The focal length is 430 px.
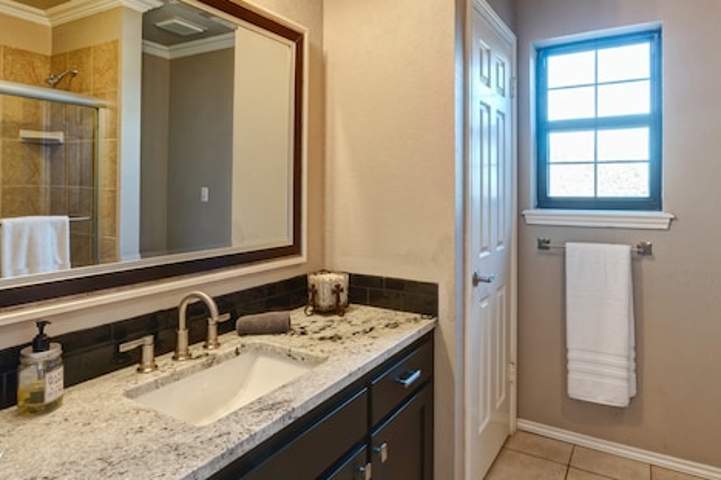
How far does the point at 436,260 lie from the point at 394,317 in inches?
10.7

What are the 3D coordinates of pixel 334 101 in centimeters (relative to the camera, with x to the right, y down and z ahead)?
(-11, -61, 185)

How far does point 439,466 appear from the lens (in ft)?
5.71

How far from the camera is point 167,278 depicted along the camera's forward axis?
4.42 ft

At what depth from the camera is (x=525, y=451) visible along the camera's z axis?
2267 millimetres

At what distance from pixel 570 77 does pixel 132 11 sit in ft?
6.83

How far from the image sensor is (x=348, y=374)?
3.87ft

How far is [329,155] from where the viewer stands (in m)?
1.89

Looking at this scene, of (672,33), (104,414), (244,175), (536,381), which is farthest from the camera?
(536,381)

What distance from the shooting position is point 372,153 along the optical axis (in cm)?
176

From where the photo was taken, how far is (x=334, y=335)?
58.2 inches

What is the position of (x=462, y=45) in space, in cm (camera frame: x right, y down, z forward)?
(40, -76, 160)

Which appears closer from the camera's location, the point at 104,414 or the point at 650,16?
the point at 104,414

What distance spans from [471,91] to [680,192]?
116 cm

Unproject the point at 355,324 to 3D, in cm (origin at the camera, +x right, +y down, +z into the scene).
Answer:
(-1, 30, 159)

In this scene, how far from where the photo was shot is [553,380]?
2331 mm

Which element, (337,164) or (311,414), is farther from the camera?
(337,164)

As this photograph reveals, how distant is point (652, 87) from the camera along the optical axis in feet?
6.62

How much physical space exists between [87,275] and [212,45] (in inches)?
32.1

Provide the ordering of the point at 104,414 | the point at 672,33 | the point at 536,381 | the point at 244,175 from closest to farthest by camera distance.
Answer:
the point at 104,414 < the point at 244,175 < the point at 672,33 < the point at 536,381

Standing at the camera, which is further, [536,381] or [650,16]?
[536,381]

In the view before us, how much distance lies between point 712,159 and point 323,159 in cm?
177

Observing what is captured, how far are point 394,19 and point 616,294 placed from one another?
1647 millimetres
